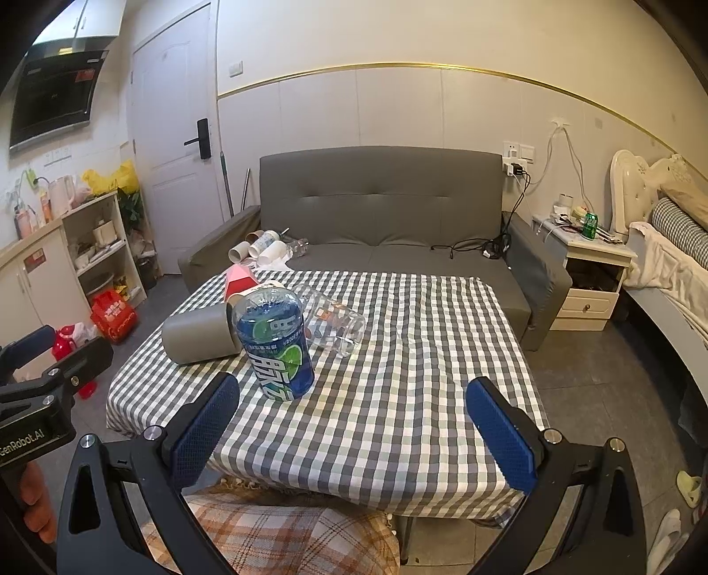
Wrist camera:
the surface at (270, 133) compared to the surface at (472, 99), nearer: The surface at (472, 99)
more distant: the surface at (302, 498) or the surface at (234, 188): The surface at (234, 188)
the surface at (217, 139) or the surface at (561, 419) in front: The surface at (561, 419)
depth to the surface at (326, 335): 13.7 inches
